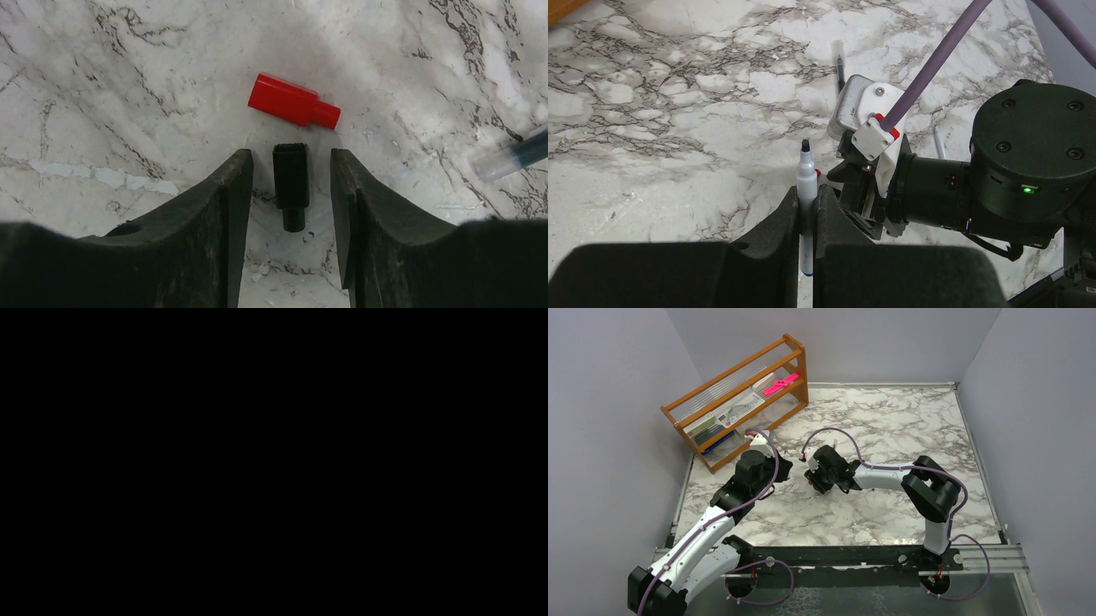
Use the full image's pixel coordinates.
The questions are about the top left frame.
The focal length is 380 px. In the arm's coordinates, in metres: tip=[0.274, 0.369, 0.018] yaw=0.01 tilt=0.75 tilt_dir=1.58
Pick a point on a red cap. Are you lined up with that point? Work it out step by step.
Red cap: at (293, 100)
Spot straight below the gripper: (292, 156)
Gap right in the image ≈ 0.001 m
Gap up in the image ≈ 0.023 m
Image right, in the arm's axes = (cos(yaw), sin(yaw)) = (cos(0.01), sin(0.01)) = (1.000, 0.010)
Image up, in the arm's axes = (-sin(yaw), cos(yaw)) = (-0.010, 1.000)
Move = gap right × image right + gap up × image up = 0.001 × (1.000, 0.010) + 0.023 × (-0.010, 1.000) = (0.001, 0.023) m
Target = tip + move = (0.274, 0.369) + (0.001, 0.023) = (0.275, 0.392) m
Length of the move = √(0.001² + 0.023²) = 0.023 m
Lined up (within 0.02 m)? 0.023 ≥ 0.02, so no
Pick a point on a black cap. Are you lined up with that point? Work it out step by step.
Black cap: at (289, 175)
Spot straight below the gripper: (292, 156)
Gap right in the image ≈ -0.001 m
Gap up in the image ≈ -0.007 m
Image right, in the arm's axes = (cos(yaw), sin(yaw)) = (cos(0.01), sin(0.01)) = (1.000, 0.010)
Image up, in the arm's axes = (-sin(yaw), cos(yaw)) = (-0.010, 1.000)
Move = gap right × image right + gap up × image up = -0.001 × (1.000, 0.010) + (-0.007) × (-0.010, 1.000) = (-0.001, -0.007) m
Target = tip + move = (0.274, 0.369) + (-0.001, -0.007) = (0.273, 0.362) m
Length of the move = √((-0.001)² + (-0.007)²) = 0.007 m
Lined up (within 0.02 m)? 0.007 < 0.02, so yes
